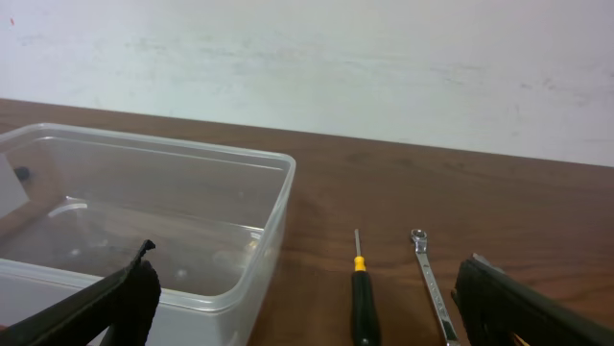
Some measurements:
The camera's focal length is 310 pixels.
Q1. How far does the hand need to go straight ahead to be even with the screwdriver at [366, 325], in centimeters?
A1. 10.6

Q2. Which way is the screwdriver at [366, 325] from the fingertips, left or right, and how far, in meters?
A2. 0.050 to the right

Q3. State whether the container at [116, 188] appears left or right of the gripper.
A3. left

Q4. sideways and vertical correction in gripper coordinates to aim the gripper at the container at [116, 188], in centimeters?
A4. 22.3 to the left; 9.8 down

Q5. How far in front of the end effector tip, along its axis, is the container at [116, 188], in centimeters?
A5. 24.9

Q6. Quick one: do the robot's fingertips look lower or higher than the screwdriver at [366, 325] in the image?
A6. higher

